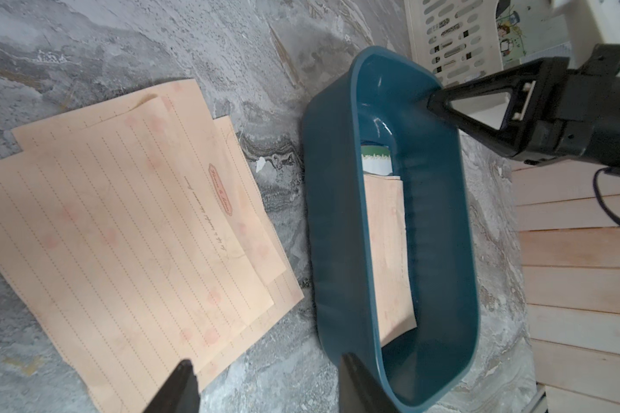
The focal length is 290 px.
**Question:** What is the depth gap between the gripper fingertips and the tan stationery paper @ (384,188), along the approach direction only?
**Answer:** Approximately 0.196 metres

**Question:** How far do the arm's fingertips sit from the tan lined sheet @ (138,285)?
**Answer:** Approximately 0.098 metres

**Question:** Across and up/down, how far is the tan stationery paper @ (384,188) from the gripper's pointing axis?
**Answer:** 0.112 metres to the right, 0.028 metres down

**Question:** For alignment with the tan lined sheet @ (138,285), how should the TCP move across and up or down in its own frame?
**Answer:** 0.072 metres to the left, 0.023 metres down

